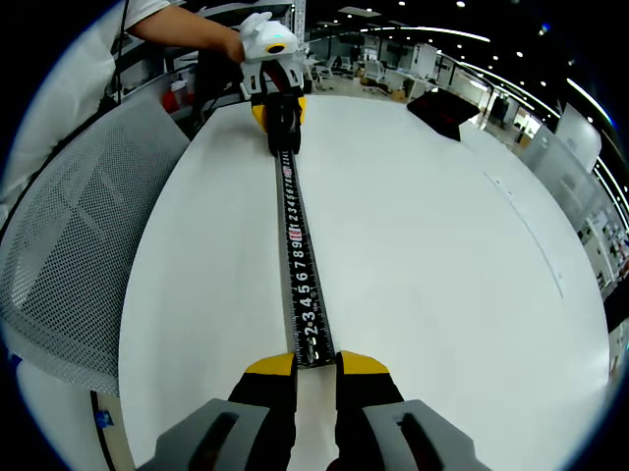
Prompt: does pixel <368, 209> sit closer to the lens than pixel <461, 339> does
(yes/no)
Response: No.

Prompt: Of pixel <414, 114> and pixel <364, 74>, which is a longer way from the camera? Answer in a sentence.
Response: Of pixel <414, 114> and pixel <364, 74>, the one with the larger depth is pixel <364, 74>.

Prompt: How far apart, point to point, are pixel <364, 74> and pixel <414, 114> in m? Answer in a sentence.
Response: The estimated distance from pixel <414, 114> to pixel <364, 74> is 4.151 m.

Prompt: What depth would a depth sensor at the camera report for pixel <242, 119> in m? Answer in a sentence.
Response: The z-distance from the camera to pixel <242, 119> is 0.382 m.

Prompt: Estimate the distance between the camera and pixel <259, 351>. Give it in m. Answer in a sentence.
Response: From where the picture was taken, pixel <259, 351> is about 0.127 m away.

